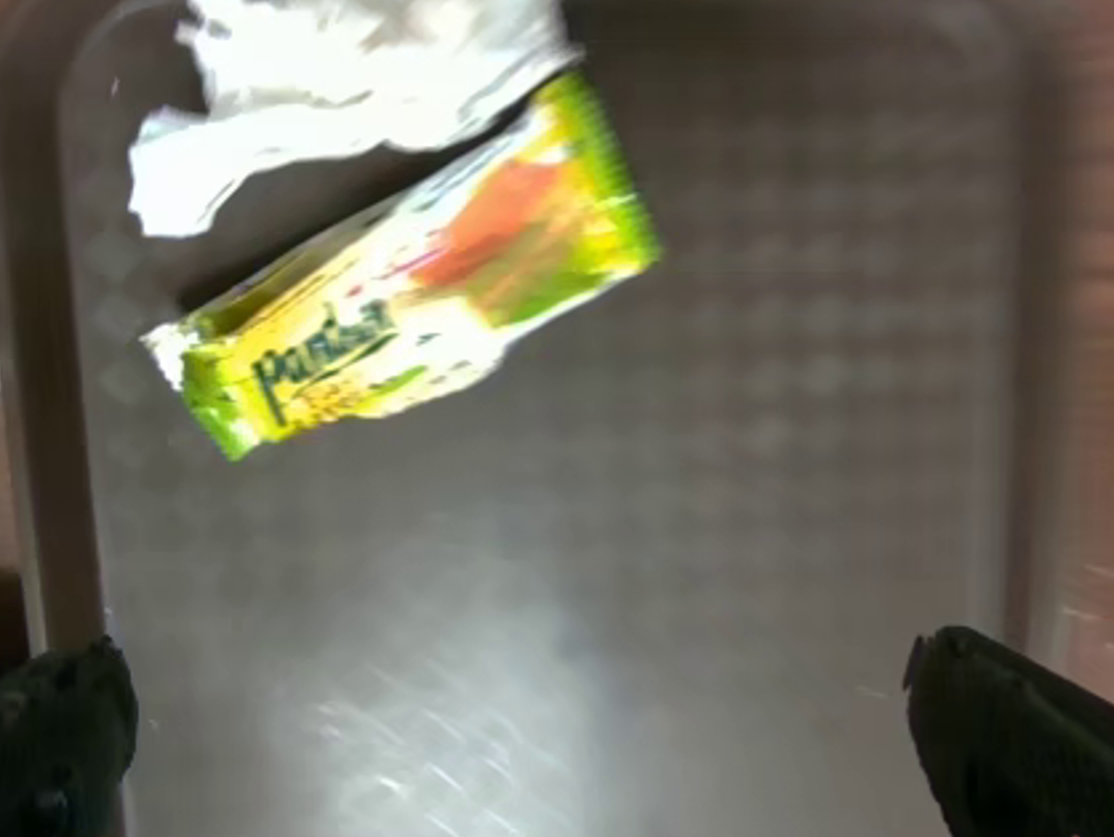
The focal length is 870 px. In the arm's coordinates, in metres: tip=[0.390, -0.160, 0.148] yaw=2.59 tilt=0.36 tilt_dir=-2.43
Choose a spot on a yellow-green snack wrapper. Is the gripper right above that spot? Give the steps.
Yellow-green snack wrapper: pixel (382, 315)
Going straight down, the gripper lands at: (448, 428)
Error right in the image ≈ -0.019 m
Error up in the image ≈ 0.033 m
Image right, in the arm's axes = (cos(yaw), sin(yaw)) = (cos(2.59), sin(2.59)) = (-0.852, 0.524)
Image up, in the arm's axes = (-sin(yaw), cos(yaw)) = (-0.524, -0.852)
Move = error right · image right + error up · image up = -0.019 · (-0.852, 0.524) + 0.033 · (-0.524, -0.852) = (-0.001, -0.038) m
Goal = tip + move = (0.390, -0.160) + (-0.001, -0.038) = (0.389, -0.198) m
Length of the move = √((-0.001)² + (-0.038)²) = 0.038 m
Lined up (within 0.02 m)? 0.038 ≥ 0.02, so no
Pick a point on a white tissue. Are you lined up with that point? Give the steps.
White tissue: pixel (382, 51)
Going straight down, the gripper lands at: (448, 428)
Error right in the image ≈ -0.018 m
Error up in the image ≈ 0.104 m
Image right, in the arm's axes = (cos(yaw), sin(yaw)) = (cos(2.59), sin(2.59)) = (-0.852, 0.524)
Image up, in the arm's axes = (-sin(yaw), cos(yaw)) = (-0.524, -0.852)
Move = error right · image right + error up · image up = -0.018 · (-0.852, 0.524) + 0.104 · (-0.524, -0.852) = (-0.039, -0.098) m
Goal = tip + move = (0.390, -0.160) + (-0.039, -0.098) = (0.351, -0.258) m
Length of the move = √((-0.039)² + (-0.098)²) = 0.105 m
Lined up (within 0.02 m)? 0.105 ≥ 0.02, so no
